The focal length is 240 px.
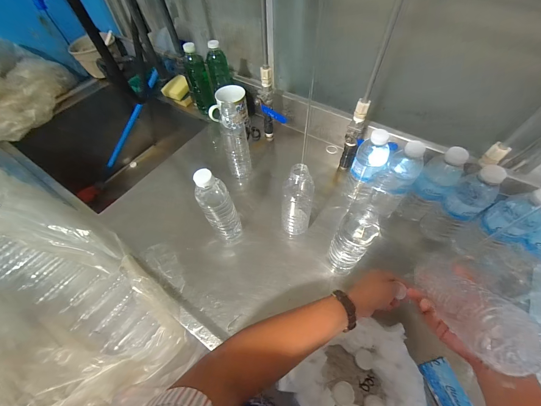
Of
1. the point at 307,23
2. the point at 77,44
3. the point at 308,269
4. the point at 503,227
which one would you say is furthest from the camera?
the point at 77,44

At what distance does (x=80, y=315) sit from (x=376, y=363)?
852 mm

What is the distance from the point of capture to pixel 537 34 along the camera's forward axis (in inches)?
20.80

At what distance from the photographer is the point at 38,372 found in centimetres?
48.3

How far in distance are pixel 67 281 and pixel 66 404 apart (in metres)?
0.384

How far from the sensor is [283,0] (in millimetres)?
607

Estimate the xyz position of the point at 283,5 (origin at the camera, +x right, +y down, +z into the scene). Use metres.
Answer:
(0.034, -0.504, 0.615)

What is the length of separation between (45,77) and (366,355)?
120.6cm

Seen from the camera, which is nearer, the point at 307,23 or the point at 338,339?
the point at 338,339

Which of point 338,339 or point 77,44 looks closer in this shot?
point 338,339

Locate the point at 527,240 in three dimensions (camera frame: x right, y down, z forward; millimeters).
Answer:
(436, 64, 409)

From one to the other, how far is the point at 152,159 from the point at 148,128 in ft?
0.527

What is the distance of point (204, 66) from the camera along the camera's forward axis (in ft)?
2.351

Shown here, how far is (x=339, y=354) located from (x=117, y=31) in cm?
132.4

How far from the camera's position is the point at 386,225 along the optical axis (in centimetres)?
56.1

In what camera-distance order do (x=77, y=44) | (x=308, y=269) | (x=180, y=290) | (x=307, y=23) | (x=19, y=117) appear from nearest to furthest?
(x=180, y=290), (x=308, y=269), (x=307, y=23), (x=19, y=117), (x=77, y=44)

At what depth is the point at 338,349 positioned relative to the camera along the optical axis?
0.433 m

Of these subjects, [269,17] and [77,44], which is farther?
[77,44]

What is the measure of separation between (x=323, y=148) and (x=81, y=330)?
3.040 ft

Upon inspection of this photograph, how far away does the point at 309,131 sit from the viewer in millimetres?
728

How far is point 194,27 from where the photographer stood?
902 millimetres

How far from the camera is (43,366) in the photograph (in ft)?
1.615

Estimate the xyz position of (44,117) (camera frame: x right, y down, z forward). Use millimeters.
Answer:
(-778, -295, 831)
